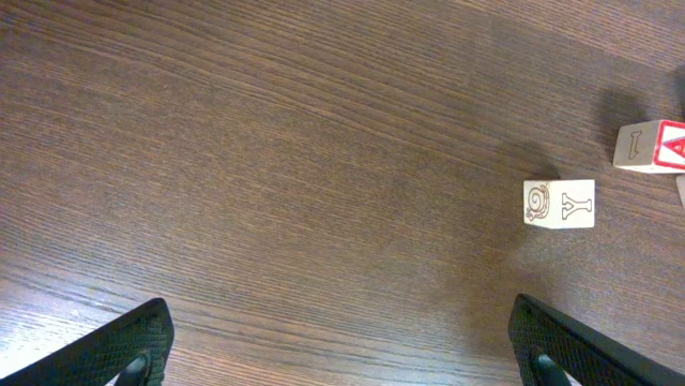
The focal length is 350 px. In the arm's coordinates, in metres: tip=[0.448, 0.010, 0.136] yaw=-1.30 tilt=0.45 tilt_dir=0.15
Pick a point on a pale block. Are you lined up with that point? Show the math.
Pale block: pixel (558, 199)
Going straight down, the gripper lands at: (329, 240)
Gap right in the image ~ 0.142 m
Gap up in the image ~ 0.030 m
Image right, in the arm's axes = (cos(yaw), sin(yaw)) = (cos(-1.30), sin(-1.30)) = (0.267, -0.964)
Image up, in the arm's axes = (-sin(yaw), cos(yaw)) = (0.964, 0.267)
Move = gap right * image right + gap up * image up = 0.142 * (0.267, -0.964) + 0.030 * (0.964, 0.267) = (0.067, -0.129) m
Target = tip + move = (0.448, 0.010) + (0.067, -0.129) = (0.515, -0.119) m
Distance to move = sqrt(0.067**2 + (-0.129)**2) = 0.145 m
Lined up (within 0.02 m)? 0.145 >= 0.02, so no
